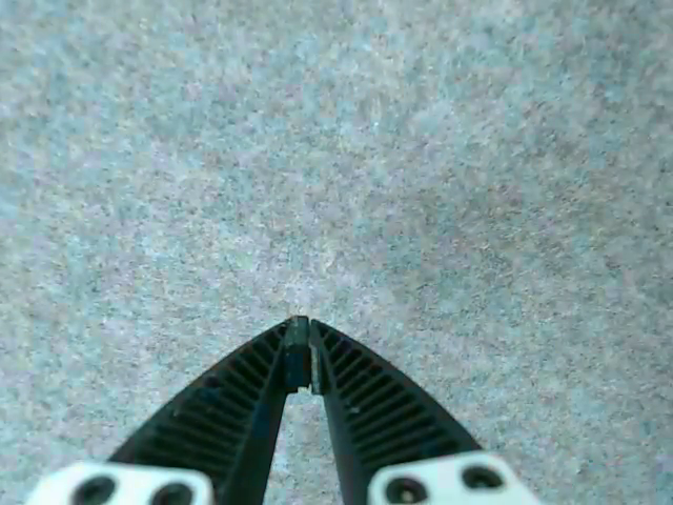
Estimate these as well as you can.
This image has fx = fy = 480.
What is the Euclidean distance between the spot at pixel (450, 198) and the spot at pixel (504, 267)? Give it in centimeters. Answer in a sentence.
Measured in 3D, the distance from the spot at pixel (450, 198) to the spot at pixel (504, 267) is 3.1 centimetres.

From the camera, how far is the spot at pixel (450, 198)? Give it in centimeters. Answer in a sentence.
The range from the camera to the spot at pixel (450, 198) is 15.5 centimetres.

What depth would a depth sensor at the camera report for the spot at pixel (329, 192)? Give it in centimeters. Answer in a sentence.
The estimated depth of the spot at pixel (329, 192) from the camera is 15.5 centimetres.

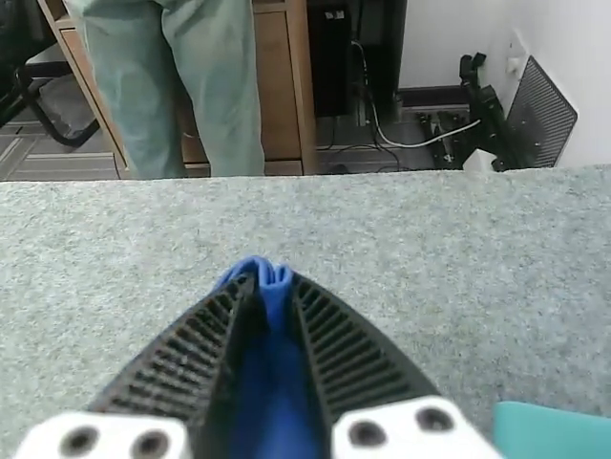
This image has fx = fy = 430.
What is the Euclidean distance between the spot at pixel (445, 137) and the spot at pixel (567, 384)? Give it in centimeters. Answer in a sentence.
Measured in 3D, the distance from the spot at pixel (445, 137) to the spot at pixel (567, 384) is 119.7 centimetres.

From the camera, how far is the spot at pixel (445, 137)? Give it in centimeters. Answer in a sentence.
The range from the camera to the spot at pixel (445, 137) is 131.6 centimetres.

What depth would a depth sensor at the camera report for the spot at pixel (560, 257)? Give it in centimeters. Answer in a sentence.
The estimated depth of the spot at pixel (560, 257) from the camera is 26.2 centimetres.

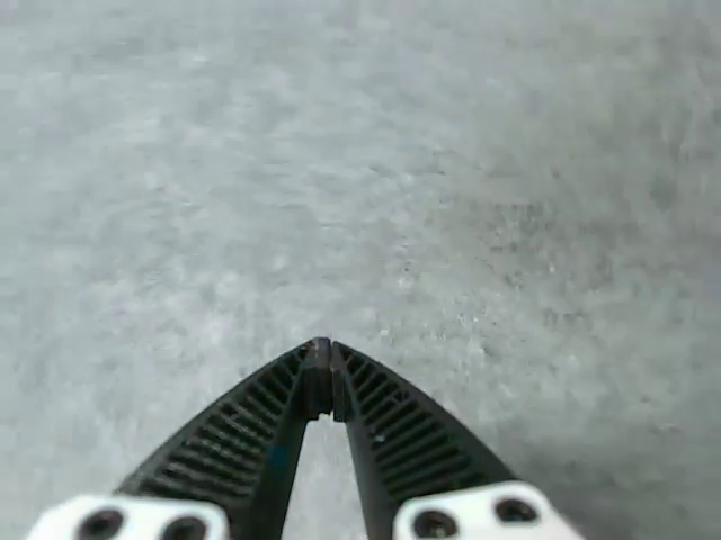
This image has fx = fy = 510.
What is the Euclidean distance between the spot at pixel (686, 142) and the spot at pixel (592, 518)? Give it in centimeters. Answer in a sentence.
Measured in 3D, the distance from the spot at pixel (686, 142) to the spot at pixel (592, 518) is 15.5 centimetres.

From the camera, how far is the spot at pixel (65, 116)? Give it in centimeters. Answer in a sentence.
The range from the camera to the spot at pixel (65, 116) is 22.8 centimetres.

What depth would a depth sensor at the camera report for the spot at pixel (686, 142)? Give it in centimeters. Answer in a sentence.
The estimated depth of the spot at pixel (686, 142) from the camera is 19.9 centimetres.

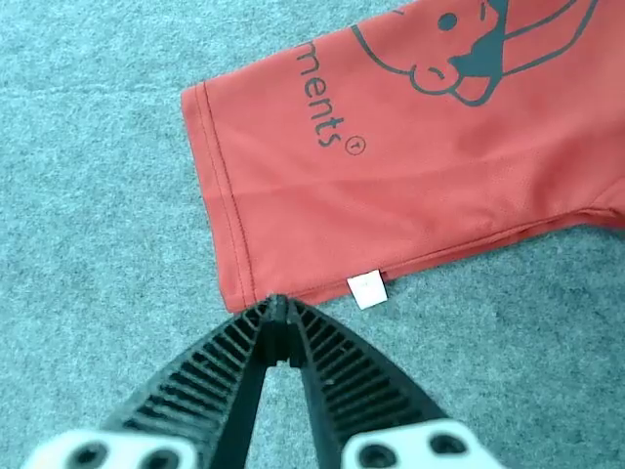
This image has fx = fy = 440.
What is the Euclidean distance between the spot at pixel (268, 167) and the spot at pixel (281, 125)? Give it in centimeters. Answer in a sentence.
Measured in 3D, the distance from the spot at pixel (268, 167) to the spot at pixel (281, 125) is 2.7 centimetres.

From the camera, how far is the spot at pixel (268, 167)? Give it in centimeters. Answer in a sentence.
The range from the camera to the spot at pixel (268, 167) is 26.3 centimetres.

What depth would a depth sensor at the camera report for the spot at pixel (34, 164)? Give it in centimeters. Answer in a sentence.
The estimated depth of the spot at pixel (34, 164) from the camera is 31.1 centimetres.

